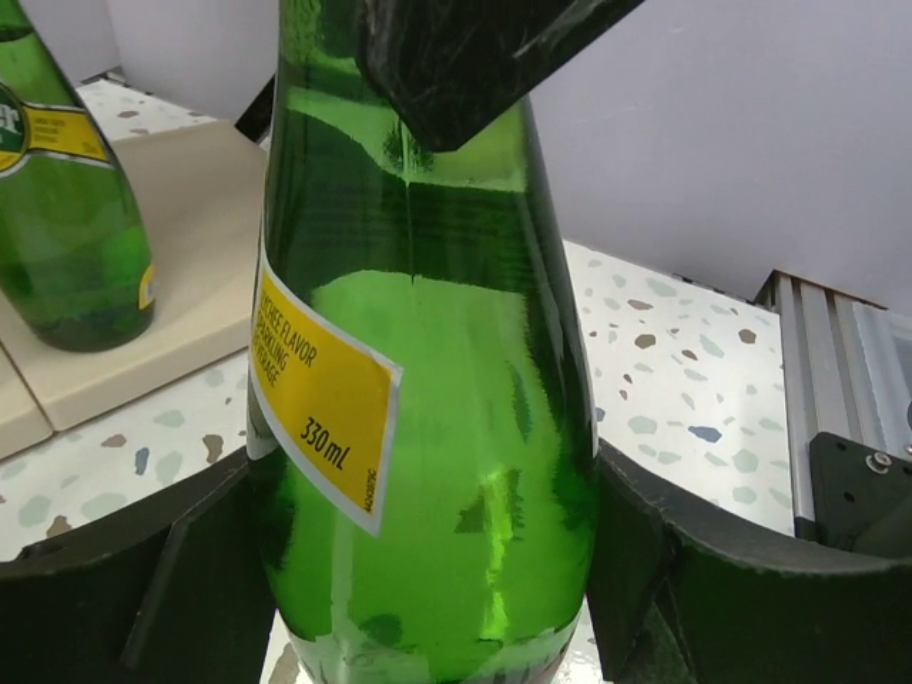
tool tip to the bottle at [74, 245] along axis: 12.3 cm
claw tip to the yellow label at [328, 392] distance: 7.7 cm
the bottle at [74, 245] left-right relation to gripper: left
